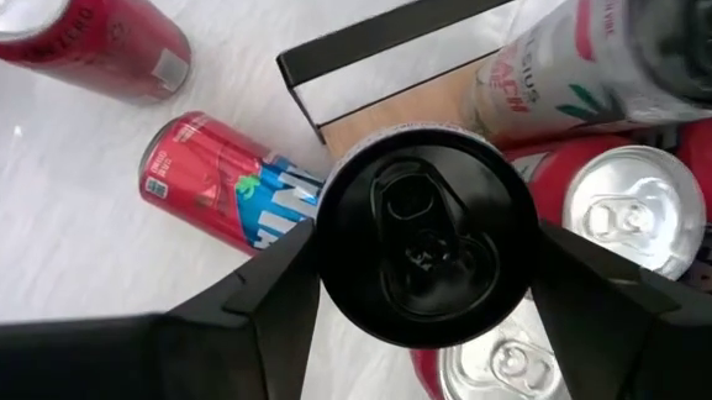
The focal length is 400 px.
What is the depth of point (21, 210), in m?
0.282
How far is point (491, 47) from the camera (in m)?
0.315
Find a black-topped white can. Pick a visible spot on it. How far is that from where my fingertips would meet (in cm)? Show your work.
Where the fingertips would meet: pixel (421, 248), depth: about 10.9 cm
Black-topped white can: pixel (426, 238), depth: about 9.8 cm
Ahead = object depth - fingertip depth = 9.8 - 10.9 = -1.1 cm
Right of the fingertips: about 0.0 cm
Down from the fingertips: about -0.4 cm
Distance = sqrt(ahead^2 + right^2 + down^2) = sqrt((-1.1)^2 + 0.0^2 + (-0.4)^2) = 1.2 cm
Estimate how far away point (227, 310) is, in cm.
6.2
